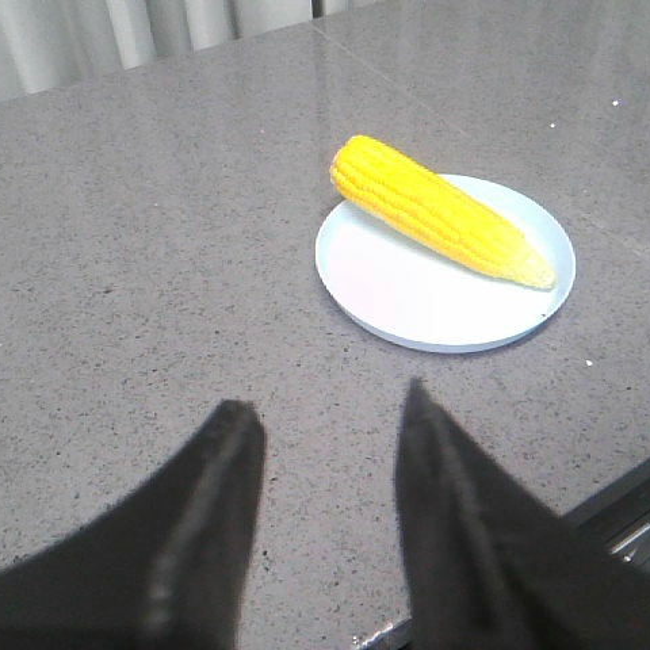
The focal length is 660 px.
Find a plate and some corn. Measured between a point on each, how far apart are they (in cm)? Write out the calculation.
Plate: at (404, 291), depth ≈ 46.5 cm
Corn: at (379, 179), depth ≈ 47.4 cm
Offset in the image plane ≈ 8.2 cm
Depth offset = 47.4 - 46.5 = 0.9 cm
Total distance = √(offset in the image plane² + depth offset²) = √(8.2² + 0.9²) = 8.2 cm
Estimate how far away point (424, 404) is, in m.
0.12
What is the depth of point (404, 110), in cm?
64.9
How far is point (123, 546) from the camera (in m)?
0.07
